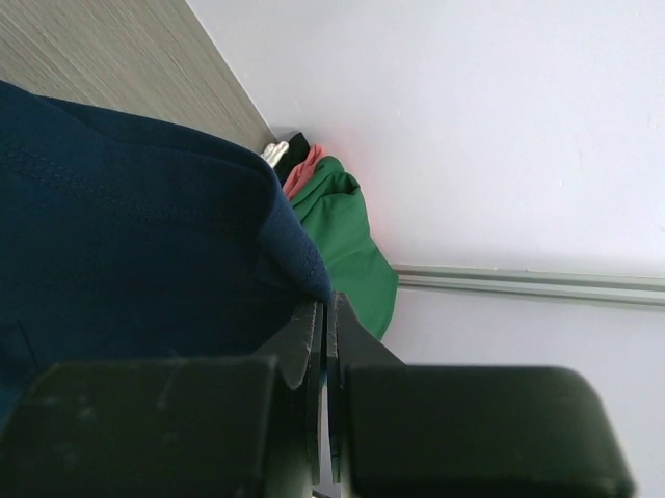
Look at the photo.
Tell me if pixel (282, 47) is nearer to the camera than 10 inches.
No.
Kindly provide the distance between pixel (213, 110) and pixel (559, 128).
I get 13.6 inches.
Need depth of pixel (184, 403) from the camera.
I'd estimate 1.3 inches.
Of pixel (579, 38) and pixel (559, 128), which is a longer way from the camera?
It would be pixel (559, 128).
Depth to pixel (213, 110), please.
Maybe 17.1 inches.
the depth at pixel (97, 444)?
Maybe 1.2 inches.
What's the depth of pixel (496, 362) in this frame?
Roughly 20.9 inches from the viewpoint.
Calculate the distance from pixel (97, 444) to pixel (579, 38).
Just about 15.3 inches.
